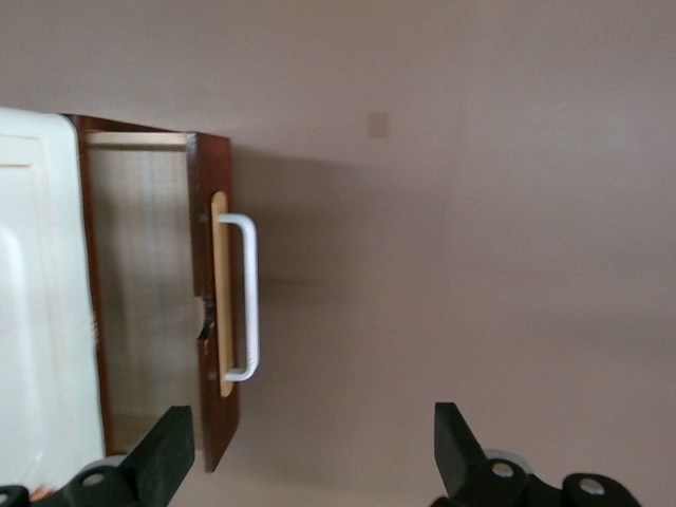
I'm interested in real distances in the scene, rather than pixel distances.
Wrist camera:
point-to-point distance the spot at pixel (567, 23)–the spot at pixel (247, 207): 42.4 centimeters
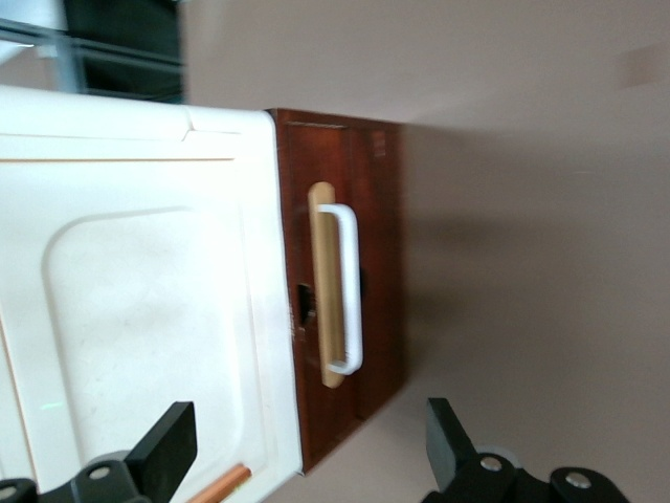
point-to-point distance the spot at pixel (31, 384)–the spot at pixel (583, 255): 45.0 centimeters
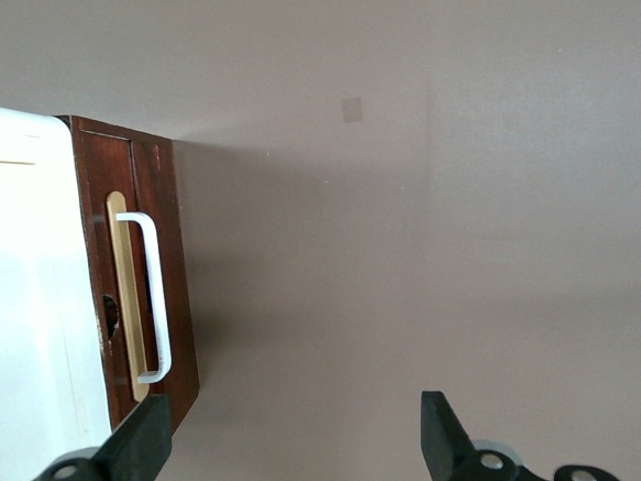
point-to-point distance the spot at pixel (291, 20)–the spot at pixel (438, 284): 37.8 centimeters
